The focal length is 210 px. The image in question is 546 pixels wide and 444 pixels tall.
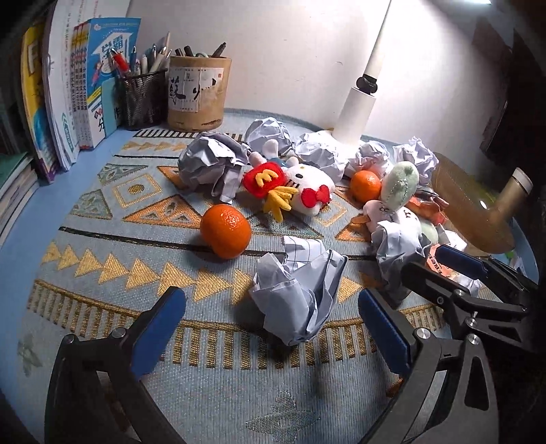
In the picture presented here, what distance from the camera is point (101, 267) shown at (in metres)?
0.123

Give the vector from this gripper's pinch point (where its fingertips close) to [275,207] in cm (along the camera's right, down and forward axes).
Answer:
(0.4, -5.2, 4.7)

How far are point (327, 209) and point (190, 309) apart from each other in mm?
168

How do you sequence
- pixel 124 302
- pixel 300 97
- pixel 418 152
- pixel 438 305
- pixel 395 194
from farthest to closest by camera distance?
1. pixel 300 97
2. pixel 418 152
3. pixel 395 194
4. pixel 124 302
5. pixel 438 305

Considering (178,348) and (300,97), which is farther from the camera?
(300,97)

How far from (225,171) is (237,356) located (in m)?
0.147

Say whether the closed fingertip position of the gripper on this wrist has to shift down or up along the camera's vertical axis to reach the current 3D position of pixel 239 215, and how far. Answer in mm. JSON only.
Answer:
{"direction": "up", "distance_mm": 44}

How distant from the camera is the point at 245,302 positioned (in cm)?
13.7

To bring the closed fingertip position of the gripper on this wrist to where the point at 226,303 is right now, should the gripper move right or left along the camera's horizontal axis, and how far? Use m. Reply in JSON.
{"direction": "left", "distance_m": 0.030}

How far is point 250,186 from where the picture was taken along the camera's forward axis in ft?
0.613

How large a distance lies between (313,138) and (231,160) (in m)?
0.128

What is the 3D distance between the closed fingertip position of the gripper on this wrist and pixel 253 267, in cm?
3.0

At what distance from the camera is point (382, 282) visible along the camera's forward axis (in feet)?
0.557

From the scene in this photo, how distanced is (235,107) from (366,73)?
0.795 feet

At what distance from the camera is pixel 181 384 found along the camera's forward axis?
0.090 meters

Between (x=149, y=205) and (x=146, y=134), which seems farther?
(x=146, y=134)

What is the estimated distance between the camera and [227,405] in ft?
0.289

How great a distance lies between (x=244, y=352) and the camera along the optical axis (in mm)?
114

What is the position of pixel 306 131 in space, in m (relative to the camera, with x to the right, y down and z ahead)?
(0.065, -0.178, 0.356)

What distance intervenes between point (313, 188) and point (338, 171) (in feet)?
0.220

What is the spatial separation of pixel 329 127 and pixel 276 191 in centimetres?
28.5

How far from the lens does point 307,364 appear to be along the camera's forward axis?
11.5 cm

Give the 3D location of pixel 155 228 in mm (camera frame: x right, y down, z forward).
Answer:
(-98, 0, 160)

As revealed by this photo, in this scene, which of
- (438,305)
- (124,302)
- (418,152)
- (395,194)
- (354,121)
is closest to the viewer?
(438,305)

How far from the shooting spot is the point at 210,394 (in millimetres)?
91

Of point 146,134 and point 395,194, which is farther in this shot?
point 146,134

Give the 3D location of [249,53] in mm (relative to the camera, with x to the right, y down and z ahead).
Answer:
(-37, -299, 266)
